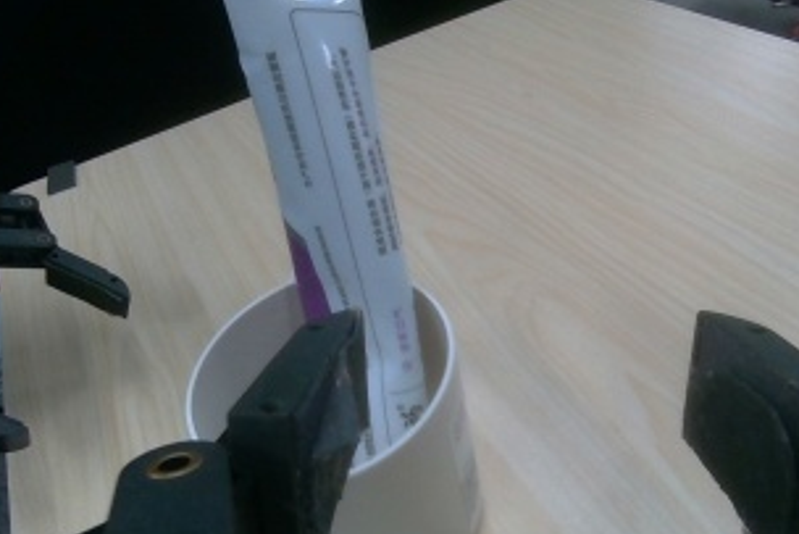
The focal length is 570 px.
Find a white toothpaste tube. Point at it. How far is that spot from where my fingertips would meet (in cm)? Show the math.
Where the fingertips would meet: at (519, 343), depth ≈ 11.2 cm
White toothpaste tube: at (300, 32), depth ≈ 14.1 cm
Forward = object depth - fingertip depth = 14.1 - 11.2 = 2.9 cm
Right of the fingertips ≈ -5.2 cm
Down from the fingertips ≈ -7.5 cm
Straight-line distance = sqrt(forward^2 + right^2 + down^2) = sqrt(2.9^2 + (-5.2)^2 + (-7.5)^2) = 9.6 cm
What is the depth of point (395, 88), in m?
0.485
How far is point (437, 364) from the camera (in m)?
0.181
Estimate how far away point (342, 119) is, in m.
0.151
